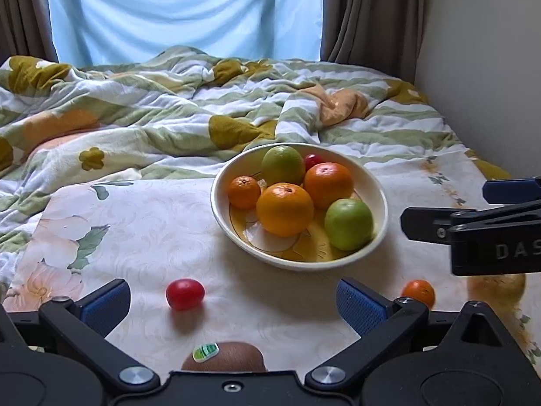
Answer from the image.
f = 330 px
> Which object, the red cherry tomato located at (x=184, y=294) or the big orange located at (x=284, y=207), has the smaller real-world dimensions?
red cherry tomato
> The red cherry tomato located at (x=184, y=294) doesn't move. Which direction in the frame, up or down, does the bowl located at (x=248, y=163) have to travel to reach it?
down
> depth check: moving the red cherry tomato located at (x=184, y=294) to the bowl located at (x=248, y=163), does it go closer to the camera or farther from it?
farther
